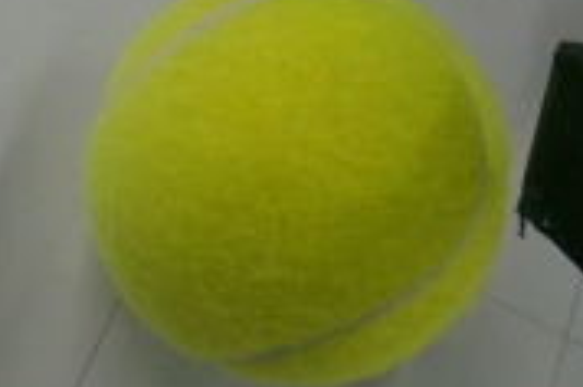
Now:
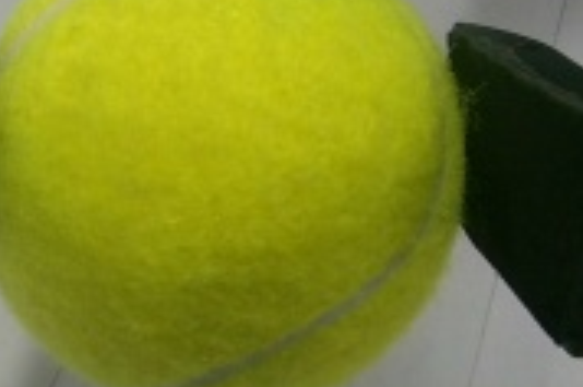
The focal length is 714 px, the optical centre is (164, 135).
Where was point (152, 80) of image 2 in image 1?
moved
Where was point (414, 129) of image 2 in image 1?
moved
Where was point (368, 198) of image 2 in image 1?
moved
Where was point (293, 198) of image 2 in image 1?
moved
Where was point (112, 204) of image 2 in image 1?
moved
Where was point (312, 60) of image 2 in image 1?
moved
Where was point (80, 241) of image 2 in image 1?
moved
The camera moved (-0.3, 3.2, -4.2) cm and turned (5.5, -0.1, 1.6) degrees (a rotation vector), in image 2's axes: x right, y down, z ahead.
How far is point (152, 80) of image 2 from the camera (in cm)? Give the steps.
In image 1: it moved, so can't triangulate
Depth by eye ≈ 6.8 cm
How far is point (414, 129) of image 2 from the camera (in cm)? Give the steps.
In image 1: it moved, so can't triangulate
Depth by eye ≈ 7.1 cm
